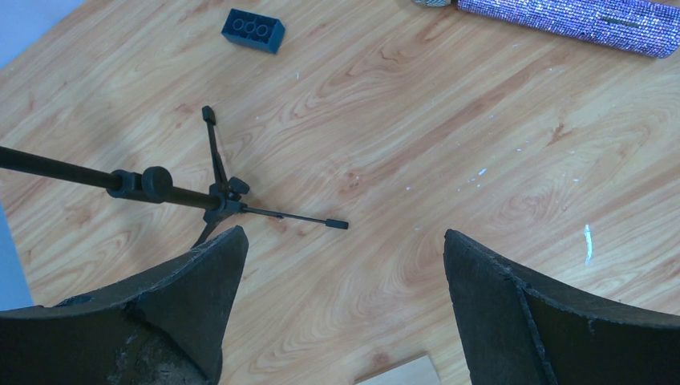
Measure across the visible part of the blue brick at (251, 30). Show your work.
True span ≈ 6.9 cm
Edges: (225, 23), (282, 38)
Span in the image = sqrt((282 - 225)^2 + (38 - 23)^2) = 59 px
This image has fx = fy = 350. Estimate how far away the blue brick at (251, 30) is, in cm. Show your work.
Distance from the camera = focal length * true span / span in the image = 350 * 6.9 / 59 = 40.9 cm
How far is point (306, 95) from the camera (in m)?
0.377
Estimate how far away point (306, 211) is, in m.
0.358
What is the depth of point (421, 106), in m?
0.346
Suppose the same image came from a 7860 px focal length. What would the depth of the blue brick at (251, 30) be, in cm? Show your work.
Distance from the camera = focal length * true span / span in the image = 7860 * 6.9 / 59 = 919.2 cm
